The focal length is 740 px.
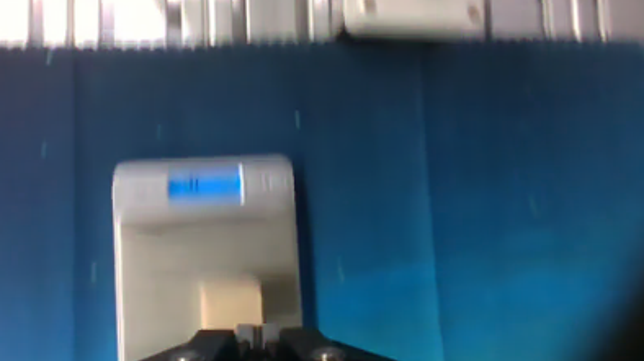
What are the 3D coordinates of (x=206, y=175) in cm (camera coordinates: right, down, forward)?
(-6.7, -0.3, 42.5)

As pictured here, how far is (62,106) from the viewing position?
417mm

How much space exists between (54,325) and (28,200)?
7.3cm

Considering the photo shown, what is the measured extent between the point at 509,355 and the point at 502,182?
0.107 metres

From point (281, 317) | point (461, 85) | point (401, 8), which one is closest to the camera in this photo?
point (401, 8)

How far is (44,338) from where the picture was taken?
41.4 cm

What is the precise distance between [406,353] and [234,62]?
0.204m

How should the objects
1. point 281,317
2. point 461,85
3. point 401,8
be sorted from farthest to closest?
1. point 461,85
2. point 281,317
3. point 401,8

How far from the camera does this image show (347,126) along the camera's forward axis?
1.488 feet

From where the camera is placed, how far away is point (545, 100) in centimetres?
48.2

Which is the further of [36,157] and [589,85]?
[589,85]

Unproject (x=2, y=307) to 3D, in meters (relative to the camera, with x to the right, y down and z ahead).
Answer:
(-0.179, 0.071, 0.409)

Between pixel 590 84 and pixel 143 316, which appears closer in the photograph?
pixel 143 316

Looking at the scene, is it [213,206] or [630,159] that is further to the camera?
[630,159]

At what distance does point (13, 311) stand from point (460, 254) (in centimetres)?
26.6

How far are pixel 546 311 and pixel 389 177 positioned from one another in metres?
0.130

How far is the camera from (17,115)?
0.411m

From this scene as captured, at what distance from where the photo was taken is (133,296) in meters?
0.412

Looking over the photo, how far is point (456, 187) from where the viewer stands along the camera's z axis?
46.8 cm

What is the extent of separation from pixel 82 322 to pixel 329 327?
0.144 metres

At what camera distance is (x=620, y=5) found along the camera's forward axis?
49.5 centimetres

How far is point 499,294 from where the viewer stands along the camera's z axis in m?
0.473

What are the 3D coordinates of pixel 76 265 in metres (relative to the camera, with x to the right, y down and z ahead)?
(-0.140, 0.049, 0.418)
